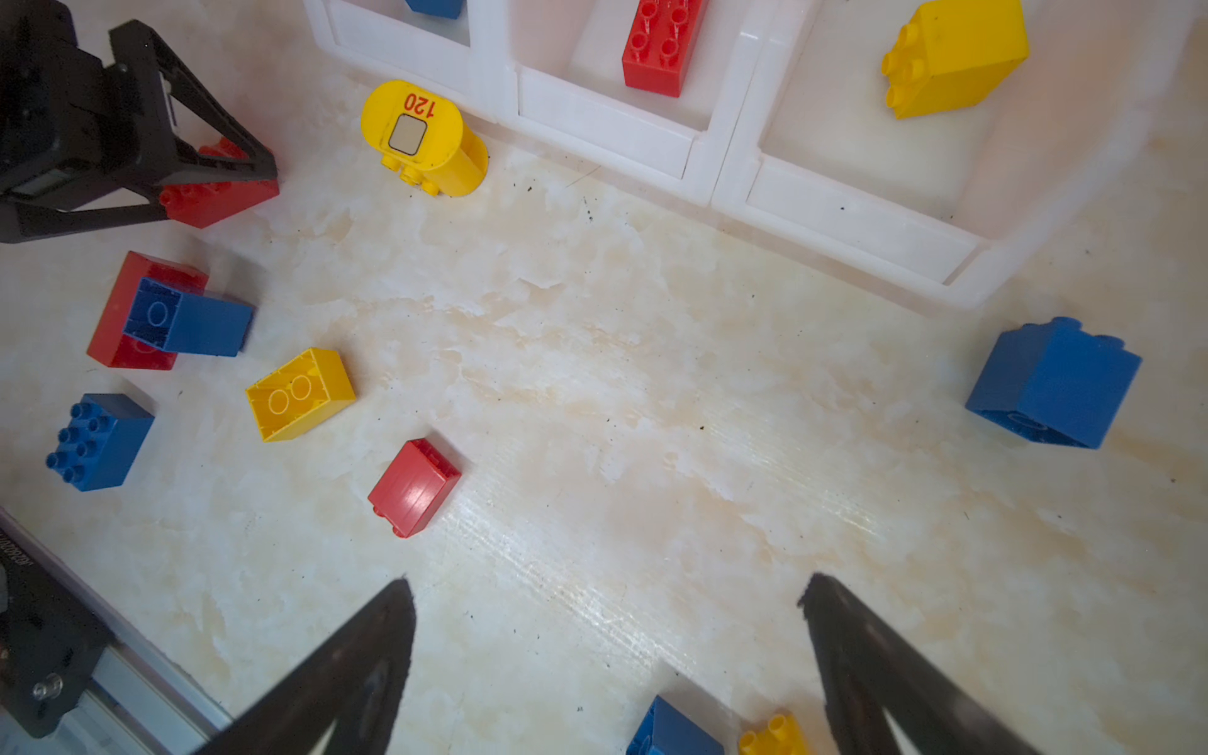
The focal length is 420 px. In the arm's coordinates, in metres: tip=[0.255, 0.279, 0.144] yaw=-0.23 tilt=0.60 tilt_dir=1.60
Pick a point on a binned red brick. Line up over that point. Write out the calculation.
Binned red brick: at (664, 46)
Going straight down, the gripper lands at: (648, 491)
Gap right in the picture ~ 0.014 m
Gap up in the picture ~ 0.211 m
Picture right, in the arm's axes = (cos(yaw), sin(yaw)) = (cos(-0.23), sin(-0.23)) = (0.974, -0.228)
Picture up, in the arm's axes = (-sin(yaw), cos(yaw)) = (0.228, 0.974)
Move = gap right * picture right + gap up * picture up = 0.014 * (0.974, -0.228) + 0.211 * (0.228, 0.974) = (0.062, 0.202) m
Goal = tip + move = (0.255, 0.279) + (0.062, 0.202) = (0.317, 0.481) m
Length of the move = sqrt(0.062**2 + 0.202**2) = 0.211 m
Lined up before moving (within 0.02 m)? 0.211 >= 0.02, so no
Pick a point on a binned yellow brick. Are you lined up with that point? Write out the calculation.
Binned yellow brick: at (954, 58)
Going straight down, the gripper lands at: (648, 491)
Gap right in the picture ~ 0.138 m
Gap up in the picture ~ 0.180 m
Picture right, in the arm's axes = (cos(yaw), sin(yaw)) = (cos(-0.23), sin(-0.23)) = (0.974, -0.228)
Picture up, in the arm's axes = (-sin(yaw), cos(yaw)) = (0.228, 0.974)
Move = gap right * picture right + gap up * picture up = 0.138 * (0.974, -0.228) + 0.180 * (0.228, 0.974) = (0.175, 0.144) m
Goal = tip + move = (0.255, 0.279) + (0.175, 0.144) = (0.430, 0.423) m
Length of the move = sqrt(0.175**2 + 0.144**2) = 0.227 m
Lined up (within 0.02 m)? 0.227 >= 0.02, so no
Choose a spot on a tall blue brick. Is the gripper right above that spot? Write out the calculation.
Tall blue brick: at (1052, 382)
Going straight down, the gripper lands at: (648, 491)
Gap right in the picture ~ 0.165 m
Gap up in the picture ~ 0.048 m
Picture right, in the arm's axes = (cos(yaw), sin(yaw)) = (cos(-0.23), sin(-0.23)) = (0.974, -0.228)
Picture up, in the arm's axes = (-sin(yaw), cos(yaw)) = (0.228, 0.974)
Move = gap right * picture right + gap up * picture up = 0.165 * (0.974, -0.228) + 0.048 * (0.228, 0.974) = (0.172, 0.009) m
Goal = tip + move = (0.255, 0.279) + (0.172, 0.009) = (0.427, 0.288) m
Length of the move = sqrt(0.172**2 + 0.009**2) = 0.172 m
Lined up (within 0.02 m)? 0.172 >= 0.02, so no
